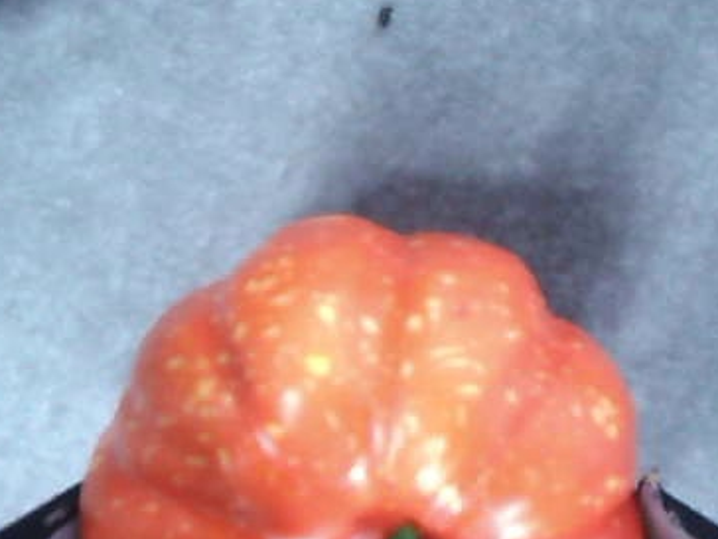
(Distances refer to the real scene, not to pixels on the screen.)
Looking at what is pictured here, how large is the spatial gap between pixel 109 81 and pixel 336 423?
3.54 inches

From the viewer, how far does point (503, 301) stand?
0.107 metres

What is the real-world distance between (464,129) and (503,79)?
0.010m

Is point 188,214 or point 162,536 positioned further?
point 188,214

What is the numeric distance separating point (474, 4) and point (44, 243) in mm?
86

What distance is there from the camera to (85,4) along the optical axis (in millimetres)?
158

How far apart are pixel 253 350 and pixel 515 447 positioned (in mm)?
32

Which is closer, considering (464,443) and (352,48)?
(464,443)

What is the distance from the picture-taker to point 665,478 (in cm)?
15.5

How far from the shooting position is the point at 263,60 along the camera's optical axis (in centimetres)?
15.6

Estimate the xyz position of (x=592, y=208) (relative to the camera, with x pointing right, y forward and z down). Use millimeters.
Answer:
(40, 153, -10)

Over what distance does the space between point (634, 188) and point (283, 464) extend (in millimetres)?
87

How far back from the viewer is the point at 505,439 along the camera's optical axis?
0.100m

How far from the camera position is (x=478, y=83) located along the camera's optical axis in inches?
6.04

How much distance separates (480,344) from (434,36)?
0.229 ft

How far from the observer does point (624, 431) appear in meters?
0.107

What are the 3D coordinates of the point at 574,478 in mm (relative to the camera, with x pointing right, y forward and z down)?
(25, 99, 24)

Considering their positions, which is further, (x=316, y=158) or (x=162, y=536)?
(x=316, y=158)

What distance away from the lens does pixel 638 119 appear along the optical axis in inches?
5.97

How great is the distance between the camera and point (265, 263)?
0.108 meters

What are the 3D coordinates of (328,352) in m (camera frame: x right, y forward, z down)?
(-0.003, 0.099, 0.009)
